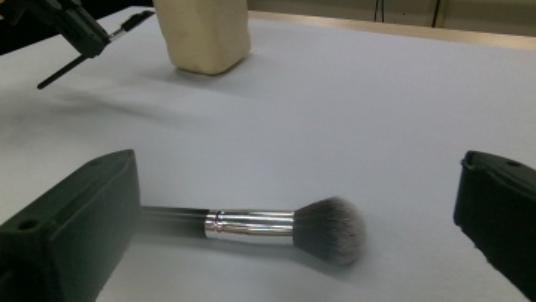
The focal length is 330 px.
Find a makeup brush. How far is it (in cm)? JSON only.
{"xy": [323, 227], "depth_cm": 16.7}
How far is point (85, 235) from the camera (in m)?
0.06
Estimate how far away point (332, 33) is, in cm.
43.8
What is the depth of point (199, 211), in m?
0.19
